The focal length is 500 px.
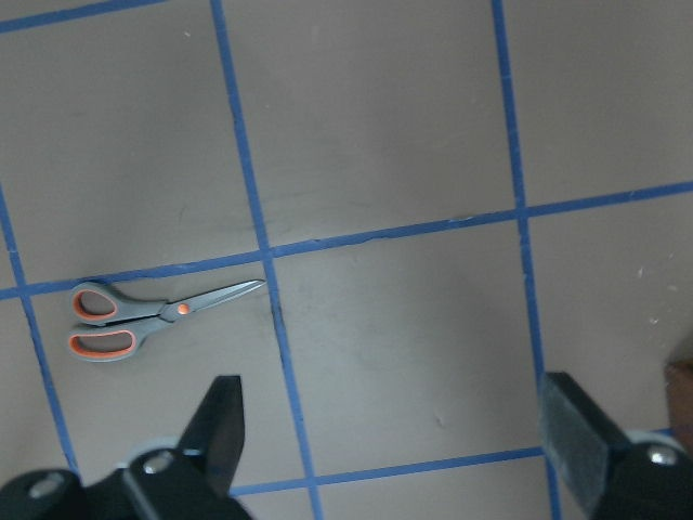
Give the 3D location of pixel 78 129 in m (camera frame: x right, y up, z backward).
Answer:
(-0.254, 0.121, -0.466)

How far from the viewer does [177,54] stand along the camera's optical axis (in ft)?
1.496

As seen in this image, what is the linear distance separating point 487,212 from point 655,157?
15.7 cm

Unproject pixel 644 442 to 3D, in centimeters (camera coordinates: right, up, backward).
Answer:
(5.9, -3.7, -10.0)

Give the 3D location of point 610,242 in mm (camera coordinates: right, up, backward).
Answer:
(237, 15, -459)

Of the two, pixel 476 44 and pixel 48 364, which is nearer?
pixel 476 44

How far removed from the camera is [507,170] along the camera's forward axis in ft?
1.493

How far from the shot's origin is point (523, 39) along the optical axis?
17.43 inches

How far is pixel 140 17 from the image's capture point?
1.488 ft

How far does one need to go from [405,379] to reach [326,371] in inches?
3.00

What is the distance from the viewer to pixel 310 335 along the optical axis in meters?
0.478

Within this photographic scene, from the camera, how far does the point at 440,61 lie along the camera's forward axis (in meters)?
0.447

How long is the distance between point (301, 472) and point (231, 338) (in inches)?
5.91

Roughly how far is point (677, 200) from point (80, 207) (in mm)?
553

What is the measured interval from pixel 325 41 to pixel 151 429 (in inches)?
15.95

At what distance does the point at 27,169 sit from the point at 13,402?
23.0 centimetres

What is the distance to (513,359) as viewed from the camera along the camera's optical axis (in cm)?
47.3

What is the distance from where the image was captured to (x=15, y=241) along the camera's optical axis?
47.8cm

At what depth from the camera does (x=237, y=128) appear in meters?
0.459
